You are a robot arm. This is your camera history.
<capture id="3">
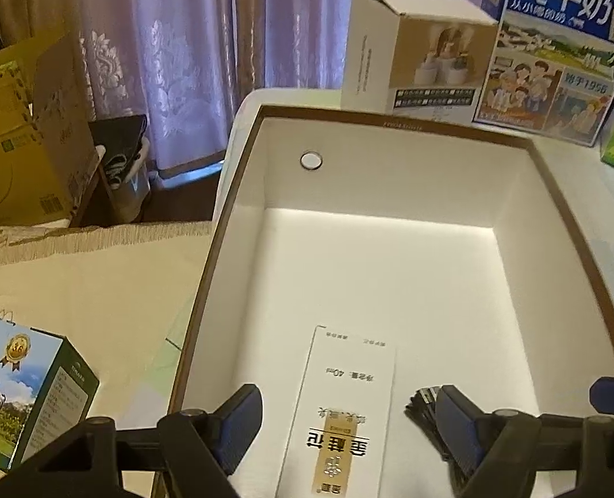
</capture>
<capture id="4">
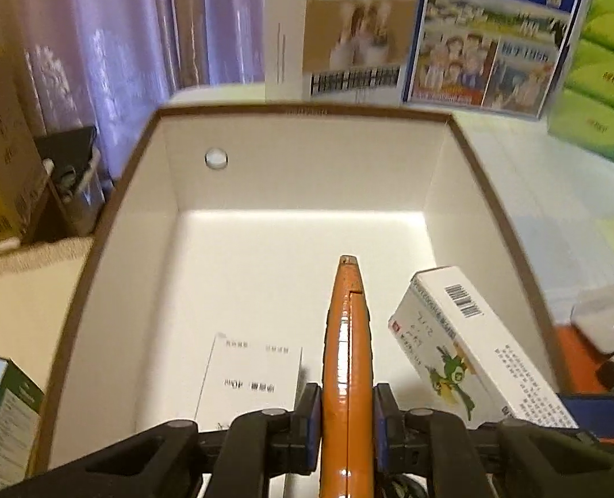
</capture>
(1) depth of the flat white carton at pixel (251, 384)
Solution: 252 mm from the camera.
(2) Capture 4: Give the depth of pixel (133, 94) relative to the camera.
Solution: That's 1409 mm.
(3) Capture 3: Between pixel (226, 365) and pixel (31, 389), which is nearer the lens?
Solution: That would be pixel (226, 365).
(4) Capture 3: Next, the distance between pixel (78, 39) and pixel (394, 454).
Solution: roughly 1605 mm
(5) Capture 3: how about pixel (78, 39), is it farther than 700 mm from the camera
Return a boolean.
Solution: true
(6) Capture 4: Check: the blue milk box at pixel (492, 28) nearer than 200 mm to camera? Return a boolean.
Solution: false
